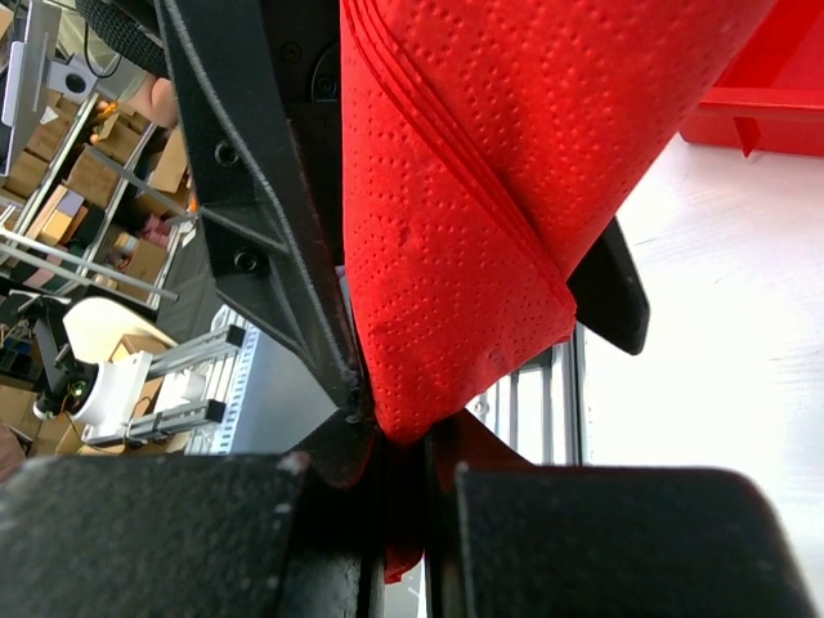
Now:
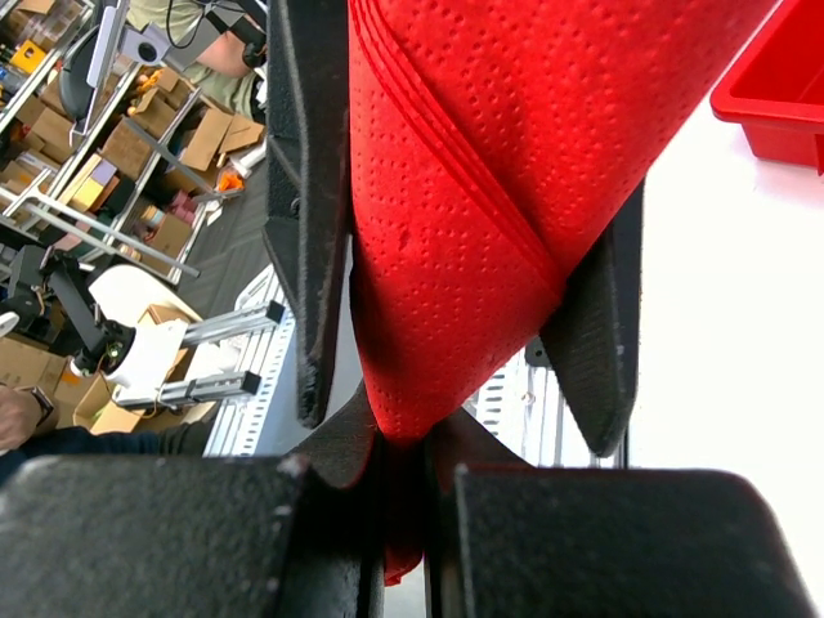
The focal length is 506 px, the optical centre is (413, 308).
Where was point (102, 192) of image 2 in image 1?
[71, 223]
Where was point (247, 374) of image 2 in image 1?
[211, 402]
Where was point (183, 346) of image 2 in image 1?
[150, 378]
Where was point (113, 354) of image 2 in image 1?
[78, 393]
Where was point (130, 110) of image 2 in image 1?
[93, 137]
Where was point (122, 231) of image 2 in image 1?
[96, 261]
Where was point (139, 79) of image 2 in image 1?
[99, 105]
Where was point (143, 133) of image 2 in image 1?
[108, 160]
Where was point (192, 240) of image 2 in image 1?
[168, 263]
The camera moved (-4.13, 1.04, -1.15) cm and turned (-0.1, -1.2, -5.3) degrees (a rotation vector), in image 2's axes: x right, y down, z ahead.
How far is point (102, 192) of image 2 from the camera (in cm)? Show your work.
Same point in image 1: (71, 223)
Lens distortion: small
With the camera's turn undone = (71, 223) rotated by (0.1, 1.2, 5.3) degrees = (95, 193)
Shift in x = 95 - 102 = -7 px, too small to triangulate
Depth ~ 345.4 cm
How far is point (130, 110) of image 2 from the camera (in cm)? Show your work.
Same point in image 1: (93, 137)
Lens distortion: small
With the camera's turn undone = (93, 137) rotated by (0.1, 1.2, 5.3) degrees = (124, 110)
Shift in x = 124 - 130 = -6 px, too small to triangulate
Depth ~ 365.6 cm
